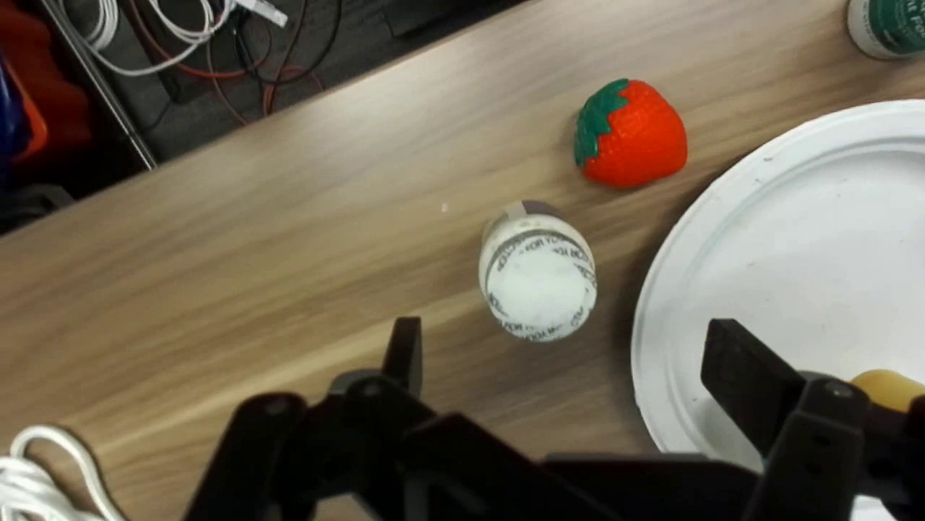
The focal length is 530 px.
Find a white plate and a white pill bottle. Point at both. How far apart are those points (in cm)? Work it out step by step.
White plate: pixel (816, 239), depth ≈ 26.1 cm
White pill bottle: pixel (542, 285), depth ≈ 18.6 cm
Gap in the image plane ≈ 14.7 cm
Depth gap = 26.1 − 18.6 = 7.5 cm
Total distance = √(gap in the image plane² + depth gap²) = √(14.7² + 7.5²) = 16.5 cm
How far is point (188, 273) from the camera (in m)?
0.284
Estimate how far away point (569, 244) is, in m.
0.186
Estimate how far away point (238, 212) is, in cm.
27.5
